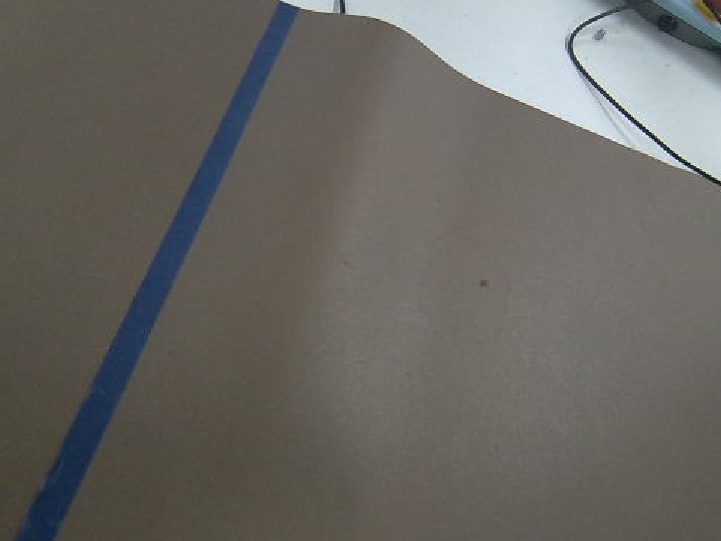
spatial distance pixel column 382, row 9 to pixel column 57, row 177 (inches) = 14
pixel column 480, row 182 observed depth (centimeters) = 32
